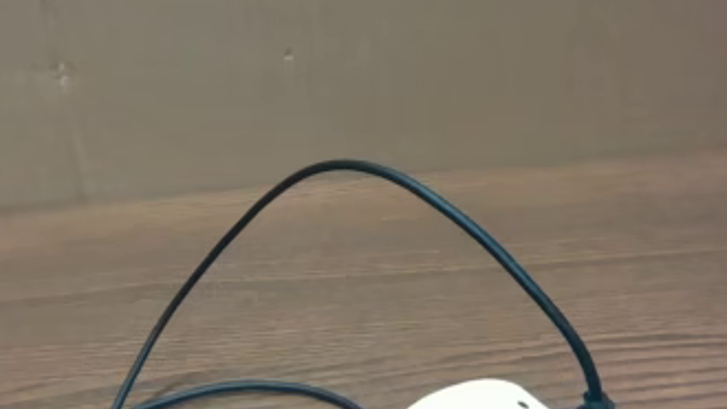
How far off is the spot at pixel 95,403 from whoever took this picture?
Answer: 14.8 inches, roughly.
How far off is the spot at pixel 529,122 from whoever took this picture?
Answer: 25.4 inches, roughly.
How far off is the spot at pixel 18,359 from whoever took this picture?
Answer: 16.3 inches, roughly.
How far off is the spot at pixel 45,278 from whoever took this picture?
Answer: 19.7 inches, roughly.
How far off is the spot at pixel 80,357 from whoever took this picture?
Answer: 16.3 inches, roughly.
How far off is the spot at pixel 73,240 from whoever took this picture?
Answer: 21.9 inches, roughly.
